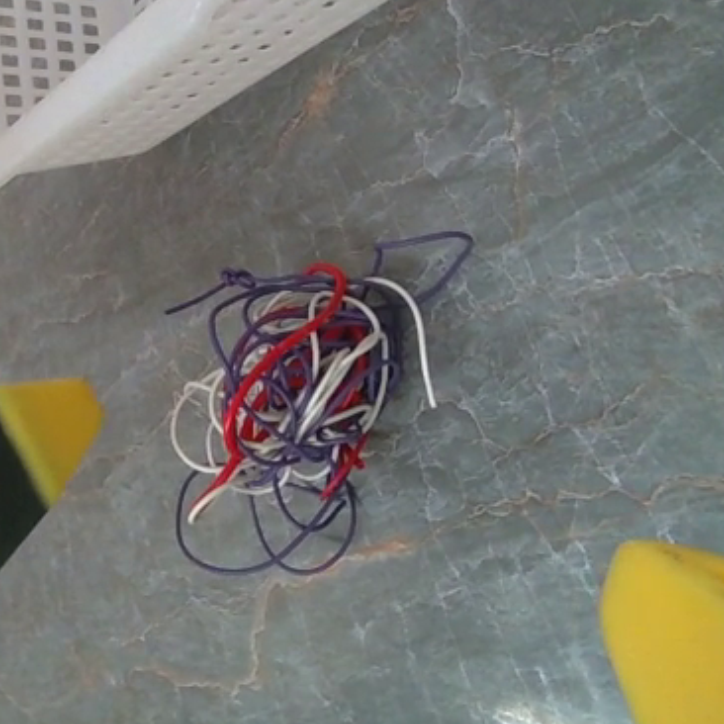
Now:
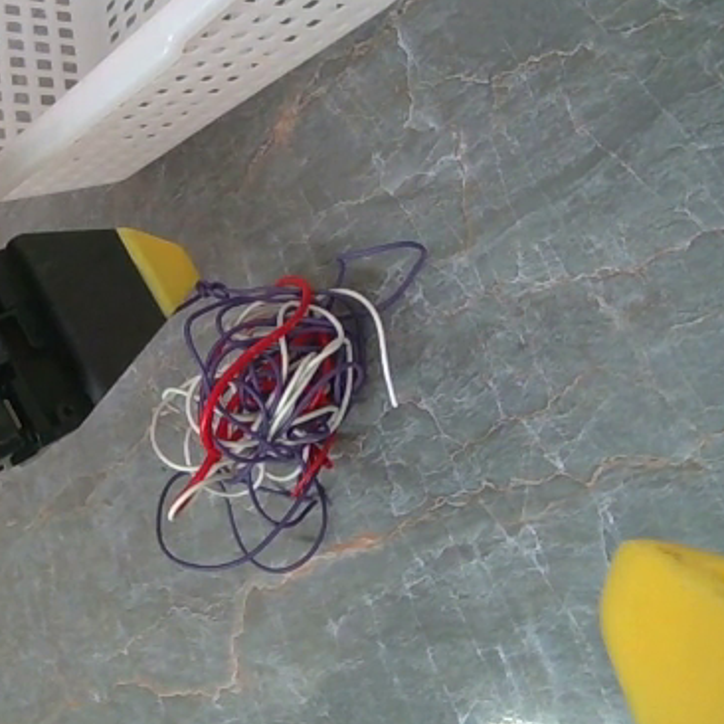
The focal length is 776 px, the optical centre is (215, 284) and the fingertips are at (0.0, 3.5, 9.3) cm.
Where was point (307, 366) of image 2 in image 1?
[340, 365]
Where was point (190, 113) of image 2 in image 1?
[218, 83]
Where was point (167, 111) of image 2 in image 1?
[192, 81]
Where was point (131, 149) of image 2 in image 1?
[154, 120]
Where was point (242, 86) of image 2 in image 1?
[274, 54]
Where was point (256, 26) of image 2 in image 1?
out of view
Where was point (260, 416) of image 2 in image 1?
[287, 415]
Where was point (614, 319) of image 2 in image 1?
[684, 324]
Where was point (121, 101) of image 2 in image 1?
[143, 72]
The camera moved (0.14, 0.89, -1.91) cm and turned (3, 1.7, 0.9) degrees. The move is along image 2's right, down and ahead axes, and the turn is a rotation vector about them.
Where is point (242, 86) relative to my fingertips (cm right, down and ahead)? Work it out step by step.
In image 1: (274, 54)
Lens distortion: small
Without the rotation = (274, 54) rotated by (-3, -1.7, -0.9) degrees = (247, 97)
Parallax in y = 97 - 86 = 11 px
Pixels from centre = 97 - 284 = -187 px
Depth = (focal length * move down - pixels from centre * move ahead) / parallax = (776 * 0.89 - (-187) * (-1.91)) / 11 = (690.64 - 357.17) / 11 = 333.47 / 11 = 30.3 cm
Right of the camera = (x - centre x) * depth / focal length = (242 - 215) * 30.3 / 776 = 1.1 cm
Down from the camera = (y - centre y) * depth / focal length = (86 - 284) * 30.3 / 776 = -7.7 cm
From the fingertips = (right, down, depth) - fingertips = (1.1, -7.7, 30.3) - (0.0, 3.5, 9.3) = (1.1, -11.2, 21.0) cm
Between the fingers? no
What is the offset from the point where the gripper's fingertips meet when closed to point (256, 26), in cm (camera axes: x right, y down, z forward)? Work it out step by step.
In image 1: out of view, so can't triangulate
Depth ≈ 24.9 cm
Right of the camera = (x - centre x) * depth / focal length = (256 - 215) * 24.9 / 776 = 1.3 cm
Down from the camera = (y - centre y) * depth / focal length = (26 - 284) * 24.9 / 776 = -8.3 cm
From the fingertips = (right, down, depth) - fingertips = (1.3, -8.3, 24.9) - (0.0, 3.5, 9.3) = (1.3, -11.8, 15.6) cm
Between the fingers? no
